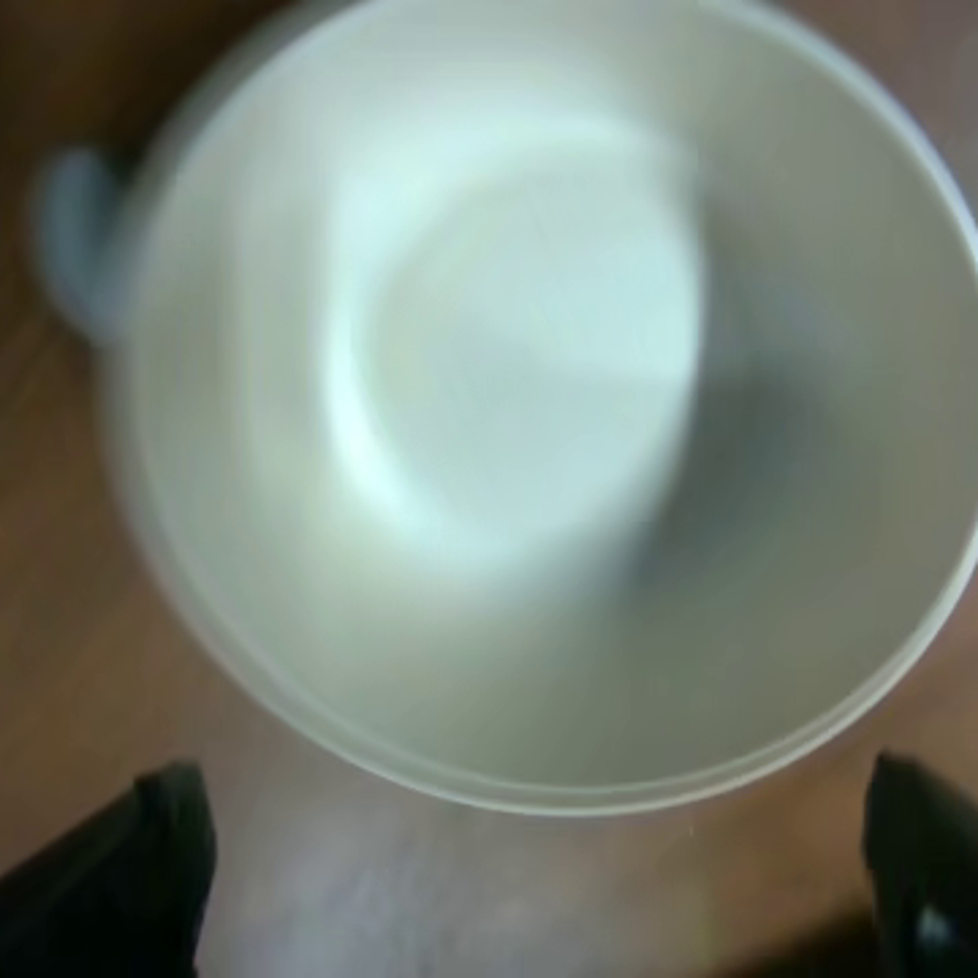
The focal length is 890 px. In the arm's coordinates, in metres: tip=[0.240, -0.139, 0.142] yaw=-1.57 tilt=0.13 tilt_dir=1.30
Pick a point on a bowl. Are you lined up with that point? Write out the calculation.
Bowl: pixel (558, 357)
Spot straight below the gripper: (589, 399)
Error right in the image ≈ -0.008 m
Error up in the image ≈ 0.011 m
Image right, in the arm's axes = (cos(yaw), sin(yaw)) = (cos(-1.57), sin(-1.57)) = (0.001, -1.000)
Image up, in the arm's axes = (-sin(yaw), cos(yaw)) = (1.000, 0.001)
Move = error right * image right + error up * image up = -0.008 * (0.001, -1.000) + 0.011 * (1.000, 0.001) = (0.011, 0.008) m
Target = tip + move = (0.240, -0.139) + (0.011, 0.008) = (0.251, -0.131) m
Distance to move = sqrt(0.011^2 + 0.008^2) = 0.014 m
Lined up (within 0.02 m)? 0.014 < 0.02, so yes
